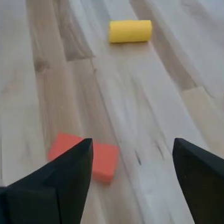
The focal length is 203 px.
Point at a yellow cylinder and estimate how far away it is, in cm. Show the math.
Position in the image: (130, 31)
Edges: (109, 31), (152, 31)
Size in the image = 152 - 109 = 43 px
Actual size ≈ 6.2 cm
Distance = focal length × actual size / size in the image = 203 × 6.2 / 43 = 29.3 cm
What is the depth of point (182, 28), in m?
0.331
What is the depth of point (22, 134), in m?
0.223
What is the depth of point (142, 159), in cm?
21.7
